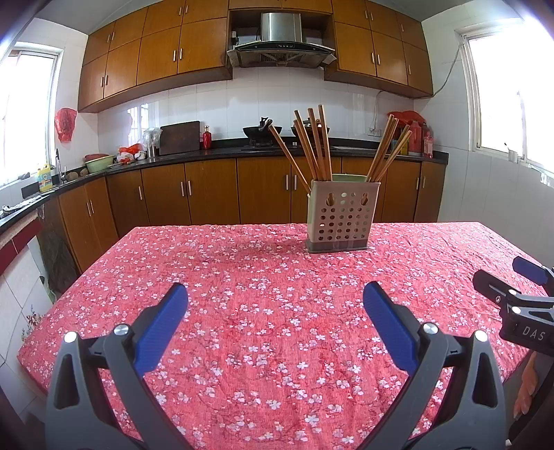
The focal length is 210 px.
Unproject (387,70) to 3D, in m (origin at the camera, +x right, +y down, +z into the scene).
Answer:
(1.022, -1.434, 1.370)

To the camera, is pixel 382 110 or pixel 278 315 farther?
pixel 382 110

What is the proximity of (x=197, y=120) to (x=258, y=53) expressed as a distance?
84.9cm

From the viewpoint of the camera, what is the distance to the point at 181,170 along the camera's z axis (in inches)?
55.28

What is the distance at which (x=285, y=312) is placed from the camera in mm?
272

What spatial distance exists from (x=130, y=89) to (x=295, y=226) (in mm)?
1957

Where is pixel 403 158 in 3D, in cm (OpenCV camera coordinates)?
(105.6, -56.4, 147.9)

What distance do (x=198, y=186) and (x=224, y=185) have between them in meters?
0.196

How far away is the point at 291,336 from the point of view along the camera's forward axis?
23.2cm

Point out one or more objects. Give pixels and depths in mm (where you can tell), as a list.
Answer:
- dark cutting board (180,137): 1763 mm
- black countertop (222,151): 1555 mm
- steel range hood (280,38)
- red floral tablecloth (263,298): 299 mm

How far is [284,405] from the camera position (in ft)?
0.485

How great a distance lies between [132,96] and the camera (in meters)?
1.468

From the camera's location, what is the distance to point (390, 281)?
31.8 centimetres

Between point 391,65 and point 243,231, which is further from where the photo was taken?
point 391,65

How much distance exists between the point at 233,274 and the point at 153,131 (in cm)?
200.2

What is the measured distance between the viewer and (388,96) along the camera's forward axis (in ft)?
5.884

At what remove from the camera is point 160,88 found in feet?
4.877

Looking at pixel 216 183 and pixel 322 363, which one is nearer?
pixel 322 363
